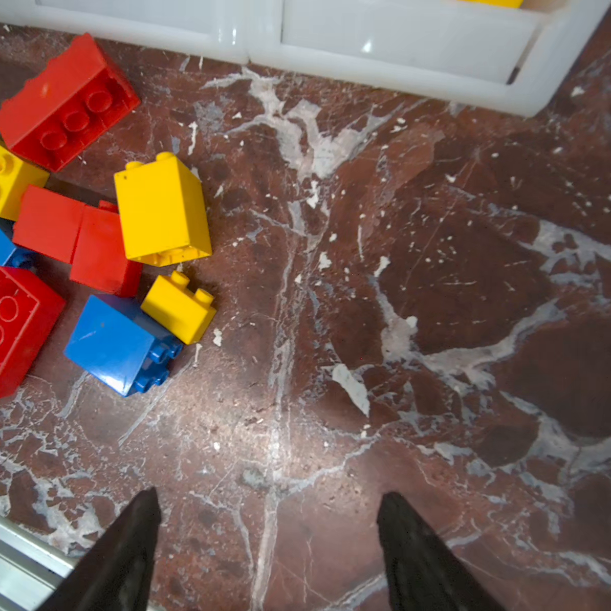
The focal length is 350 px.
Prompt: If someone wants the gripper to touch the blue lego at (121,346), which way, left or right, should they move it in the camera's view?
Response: left

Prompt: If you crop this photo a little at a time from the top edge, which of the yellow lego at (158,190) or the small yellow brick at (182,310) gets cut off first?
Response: the yellow lego

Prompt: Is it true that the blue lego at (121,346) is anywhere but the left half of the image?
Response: no

